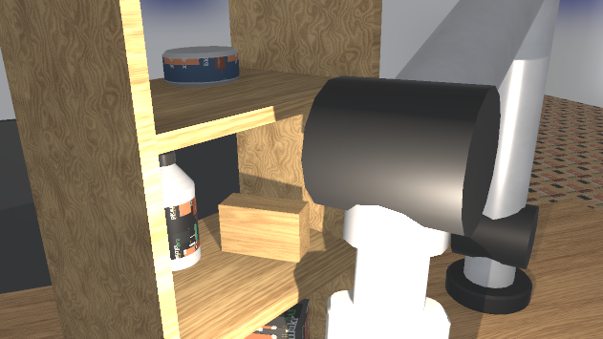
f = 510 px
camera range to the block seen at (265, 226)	22.9 inches.
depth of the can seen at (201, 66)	21.0 inches.
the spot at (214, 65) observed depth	21.1 inches.
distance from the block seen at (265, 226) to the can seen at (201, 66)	7.6 inches.
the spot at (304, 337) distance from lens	24.3 inches.
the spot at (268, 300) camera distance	20.2 inches.
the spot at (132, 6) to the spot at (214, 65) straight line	8.4 inches.
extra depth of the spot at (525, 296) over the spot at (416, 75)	17.6 inches.
